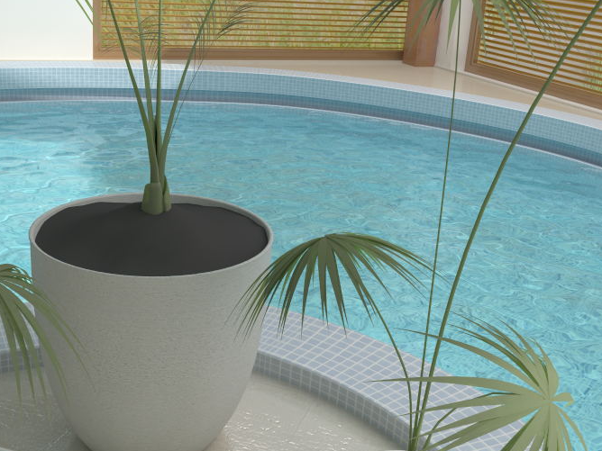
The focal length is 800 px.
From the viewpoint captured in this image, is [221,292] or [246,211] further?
[246,211]

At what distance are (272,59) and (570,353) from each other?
22.3 feet

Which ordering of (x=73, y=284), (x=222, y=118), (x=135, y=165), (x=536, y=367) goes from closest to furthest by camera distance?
(x=536, y=367), (x=73, y=284), (x=135, y=165), (x=222, y=118)

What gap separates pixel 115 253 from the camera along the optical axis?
6.67 ft

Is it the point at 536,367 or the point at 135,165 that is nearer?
the point at 536,367

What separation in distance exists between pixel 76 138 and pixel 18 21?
2.33 metres

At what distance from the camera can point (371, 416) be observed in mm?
2533

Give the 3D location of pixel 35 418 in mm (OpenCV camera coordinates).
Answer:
(-805, 585, 2436)

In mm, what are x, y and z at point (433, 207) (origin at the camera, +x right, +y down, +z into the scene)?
(914, -126, 5537)

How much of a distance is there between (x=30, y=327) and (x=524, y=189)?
4.32 m

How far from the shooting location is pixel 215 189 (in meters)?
5.54

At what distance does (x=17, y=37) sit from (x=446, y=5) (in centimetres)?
511

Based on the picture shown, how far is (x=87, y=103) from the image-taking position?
781 centimetres

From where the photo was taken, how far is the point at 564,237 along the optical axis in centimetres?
516

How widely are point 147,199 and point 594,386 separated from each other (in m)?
2.20

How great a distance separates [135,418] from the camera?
2.07 m

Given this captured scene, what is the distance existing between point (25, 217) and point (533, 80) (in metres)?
6.26

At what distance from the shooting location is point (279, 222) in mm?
5002

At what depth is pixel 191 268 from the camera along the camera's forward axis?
201 cm

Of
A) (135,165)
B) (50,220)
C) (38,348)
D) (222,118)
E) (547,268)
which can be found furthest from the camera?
(222,118)

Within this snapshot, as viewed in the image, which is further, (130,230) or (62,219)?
(62,219)

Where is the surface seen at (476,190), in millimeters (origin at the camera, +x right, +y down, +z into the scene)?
(1318, -265, 6012)

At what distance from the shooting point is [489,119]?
762 cm
